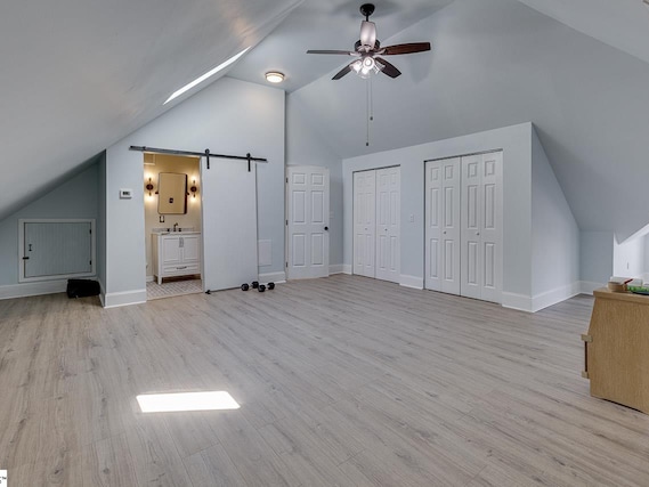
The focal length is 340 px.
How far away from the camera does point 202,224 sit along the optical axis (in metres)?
5.16

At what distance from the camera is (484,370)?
2613mm

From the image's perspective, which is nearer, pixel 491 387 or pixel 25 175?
pixel 491 387

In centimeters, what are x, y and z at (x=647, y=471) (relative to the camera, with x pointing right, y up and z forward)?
(145, -102, 157)

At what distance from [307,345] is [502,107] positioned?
3604mm

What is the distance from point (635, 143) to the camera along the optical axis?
3666 millimetres

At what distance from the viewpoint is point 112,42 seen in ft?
4.32

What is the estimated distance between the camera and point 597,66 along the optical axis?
326 cm

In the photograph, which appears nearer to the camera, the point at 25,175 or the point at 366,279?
the point at 25,175

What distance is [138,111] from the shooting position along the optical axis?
3208 millimetres

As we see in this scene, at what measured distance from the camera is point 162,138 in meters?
4.78

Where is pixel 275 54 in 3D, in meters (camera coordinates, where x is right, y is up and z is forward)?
(-0.64, 2.46, 4.46)

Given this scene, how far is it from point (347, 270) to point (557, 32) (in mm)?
4887

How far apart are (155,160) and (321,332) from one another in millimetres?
4770

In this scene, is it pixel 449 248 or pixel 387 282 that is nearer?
pixel 449 248

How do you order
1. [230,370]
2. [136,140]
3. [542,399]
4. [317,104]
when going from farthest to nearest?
[317,104], [136,140], [230,370], [542,399]

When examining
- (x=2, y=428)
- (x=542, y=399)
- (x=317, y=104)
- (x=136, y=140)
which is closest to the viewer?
(x=2, y=428)

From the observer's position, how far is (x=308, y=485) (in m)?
1.48

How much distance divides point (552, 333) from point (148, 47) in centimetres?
403

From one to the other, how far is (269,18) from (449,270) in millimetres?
4050

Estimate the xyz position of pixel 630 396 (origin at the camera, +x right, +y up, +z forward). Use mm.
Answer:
(1836, -919, 2101)

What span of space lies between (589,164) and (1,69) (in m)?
5.25

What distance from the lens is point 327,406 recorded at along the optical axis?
6.90 feet
